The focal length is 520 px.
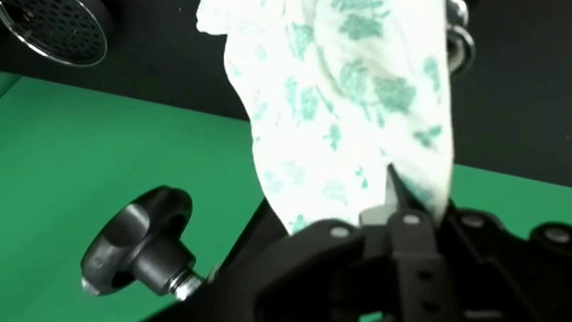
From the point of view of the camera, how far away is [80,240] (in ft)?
2.076

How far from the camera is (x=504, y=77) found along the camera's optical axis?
378 millimetres

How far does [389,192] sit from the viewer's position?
0.501ft

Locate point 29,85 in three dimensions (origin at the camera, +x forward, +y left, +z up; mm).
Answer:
(792, 380, 113)

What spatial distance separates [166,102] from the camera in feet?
1.699

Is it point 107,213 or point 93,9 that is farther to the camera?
point 107,213

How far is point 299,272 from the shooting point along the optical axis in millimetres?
106

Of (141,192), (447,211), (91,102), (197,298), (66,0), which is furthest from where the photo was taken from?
(91,102)

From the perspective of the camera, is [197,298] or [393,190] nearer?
[197,298]

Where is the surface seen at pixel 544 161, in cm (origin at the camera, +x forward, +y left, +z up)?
(44.4, -23.0, 0.0)

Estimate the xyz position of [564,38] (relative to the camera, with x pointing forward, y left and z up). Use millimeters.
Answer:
(336, -189, 83)

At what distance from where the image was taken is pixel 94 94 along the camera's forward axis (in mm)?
759

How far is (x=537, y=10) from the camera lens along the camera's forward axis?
323mm

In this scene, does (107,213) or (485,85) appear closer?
(485,85)

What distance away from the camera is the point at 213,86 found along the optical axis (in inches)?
18.79

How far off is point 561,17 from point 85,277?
0.332 metres

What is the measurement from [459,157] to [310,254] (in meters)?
0.394

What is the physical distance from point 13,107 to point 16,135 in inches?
2.21

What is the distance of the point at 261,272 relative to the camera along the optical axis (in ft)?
0.349

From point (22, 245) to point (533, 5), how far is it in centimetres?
60.3

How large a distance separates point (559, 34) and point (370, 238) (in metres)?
0.283

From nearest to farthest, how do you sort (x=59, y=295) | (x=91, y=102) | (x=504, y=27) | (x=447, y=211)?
(x=447, y=211), (x=504, y=27), (x=59, y=295), (x=91, y=102)

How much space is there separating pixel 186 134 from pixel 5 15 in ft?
0.983
